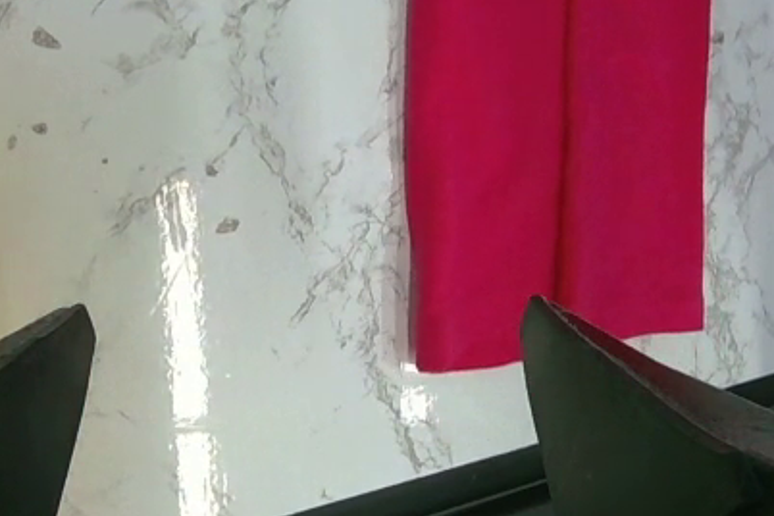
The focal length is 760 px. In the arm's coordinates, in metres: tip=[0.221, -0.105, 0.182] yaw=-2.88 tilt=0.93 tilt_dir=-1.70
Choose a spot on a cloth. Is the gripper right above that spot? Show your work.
Cloth: pixel (559, 31)
Where the gripper would land: (112, 255)
Error right in the picture ≈ 0.232 m
Error up in the picture ≈ 0.108 m
Picture right, in the arm's axes = (cos(yaw), sin(yaw)) = (cos(-2.88), sin(-2.88)) = (-0.966, -0.259)
Picture up, in the arm's axes = (-sin(yaw), cos(yaw)) = (0.259, -0.966)
Move = error right × picture right + error up × picture up = 0.232 × (-0.966, -0.259) + 0.108 × (0.259, -0.966) = (-0.196, -0.164) m
Goal = tip + move = (0.221, -0.105) + (-0.196, -0.164) = (0.025, -0.269) m
Distance to move = √((-0.196)² + (-0.164)²) = 0.256 m
Lined up (within 0.02 m)? 0.256 ≥ 0.02, so no
